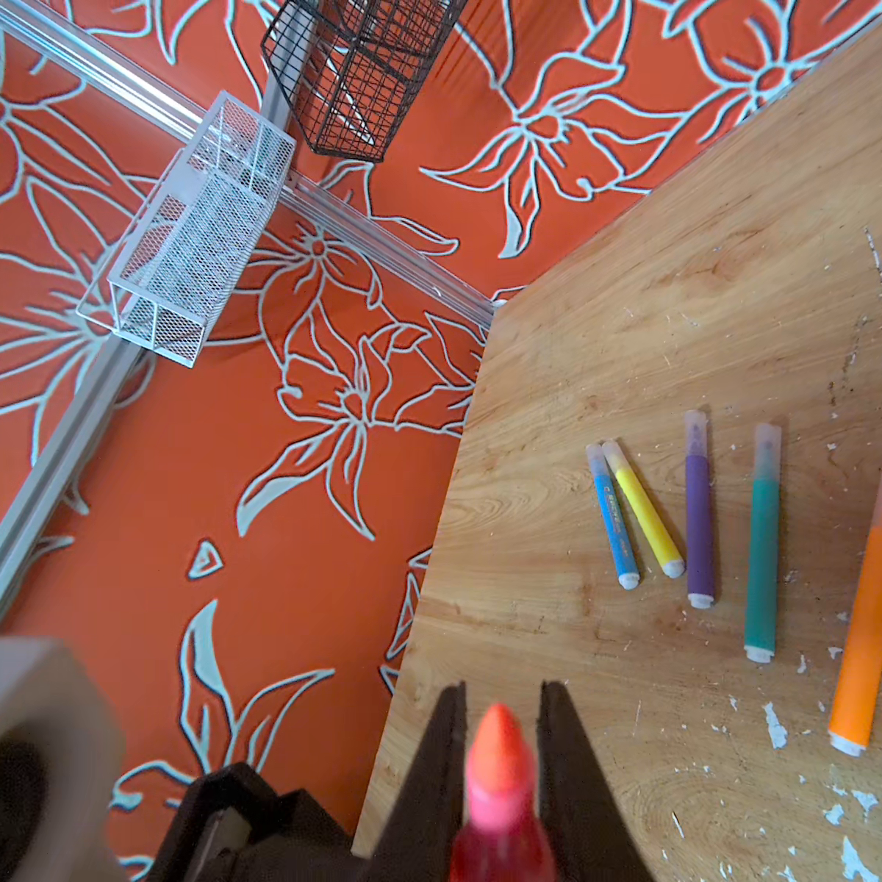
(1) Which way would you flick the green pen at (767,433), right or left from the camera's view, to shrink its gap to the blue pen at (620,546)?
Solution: Left
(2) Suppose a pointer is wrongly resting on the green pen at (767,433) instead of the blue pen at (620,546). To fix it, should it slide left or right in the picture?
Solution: Left
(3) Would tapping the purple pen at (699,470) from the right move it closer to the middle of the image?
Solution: Yes
